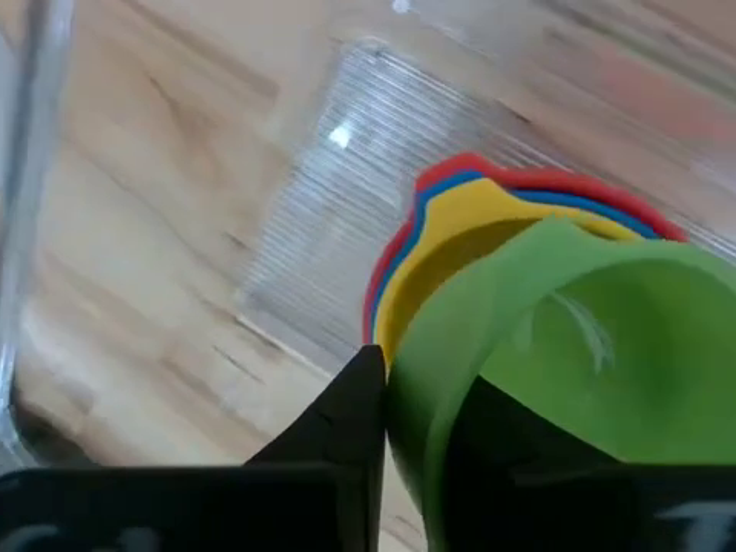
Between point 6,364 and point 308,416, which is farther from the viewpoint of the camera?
point 6,364

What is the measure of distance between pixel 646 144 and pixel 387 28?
0.092m

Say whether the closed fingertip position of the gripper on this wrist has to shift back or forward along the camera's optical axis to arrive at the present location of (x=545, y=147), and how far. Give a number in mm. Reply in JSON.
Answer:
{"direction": "forward", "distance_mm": 56}

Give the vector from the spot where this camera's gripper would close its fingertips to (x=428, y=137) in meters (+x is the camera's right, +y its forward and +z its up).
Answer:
(0.015, 0.065, 0.069)

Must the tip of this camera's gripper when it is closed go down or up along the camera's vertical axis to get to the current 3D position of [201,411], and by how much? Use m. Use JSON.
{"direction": "down", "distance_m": 0.049}

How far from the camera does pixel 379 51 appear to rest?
0.561 feet

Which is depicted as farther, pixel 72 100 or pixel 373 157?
pixel 72 100

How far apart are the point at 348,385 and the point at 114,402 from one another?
0.771ft

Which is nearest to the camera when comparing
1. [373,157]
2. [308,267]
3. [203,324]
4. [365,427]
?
[365,427]

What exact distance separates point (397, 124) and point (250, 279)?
92 millimetres

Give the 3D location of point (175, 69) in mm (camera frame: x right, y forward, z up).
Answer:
(-77, 196, 82)

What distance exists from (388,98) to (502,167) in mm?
46

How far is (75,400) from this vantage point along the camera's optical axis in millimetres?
276

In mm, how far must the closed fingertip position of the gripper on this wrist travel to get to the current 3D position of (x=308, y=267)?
103

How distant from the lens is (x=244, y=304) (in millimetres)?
220

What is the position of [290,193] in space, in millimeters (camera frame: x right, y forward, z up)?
(-31, 197, 33)

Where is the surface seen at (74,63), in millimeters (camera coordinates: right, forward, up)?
(-126, 208, 91)

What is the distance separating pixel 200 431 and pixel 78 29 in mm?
194

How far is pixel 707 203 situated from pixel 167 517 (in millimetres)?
176

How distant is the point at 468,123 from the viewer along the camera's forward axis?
17.0cm

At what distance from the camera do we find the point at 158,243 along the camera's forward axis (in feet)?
0.736

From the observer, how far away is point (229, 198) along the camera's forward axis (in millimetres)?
206

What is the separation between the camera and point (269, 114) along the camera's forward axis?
190 mm

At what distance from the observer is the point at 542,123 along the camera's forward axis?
0.536 ft

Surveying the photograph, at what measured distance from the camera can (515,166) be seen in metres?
0.170

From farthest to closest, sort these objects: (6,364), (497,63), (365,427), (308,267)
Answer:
(6,364), (308,267), (497,63), (365,427)

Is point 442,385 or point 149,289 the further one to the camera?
point 149,289
